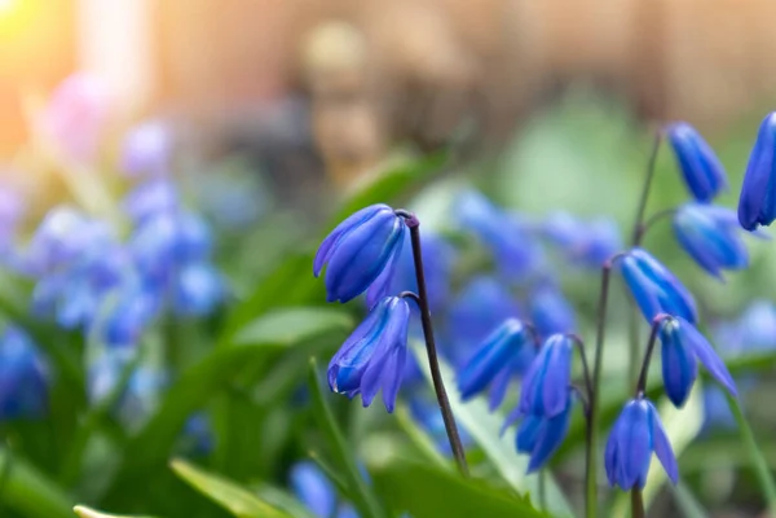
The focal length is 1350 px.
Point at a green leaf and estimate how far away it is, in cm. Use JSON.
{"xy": [206, 389], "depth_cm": 25.6}
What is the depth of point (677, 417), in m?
0.24
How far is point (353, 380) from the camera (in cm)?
17.3
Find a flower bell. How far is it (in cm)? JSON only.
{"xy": [374, 355], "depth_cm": 17.3}
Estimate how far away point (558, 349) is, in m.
0.19
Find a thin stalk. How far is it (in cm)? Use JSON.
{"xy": [432, 343], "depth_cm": 17.9}
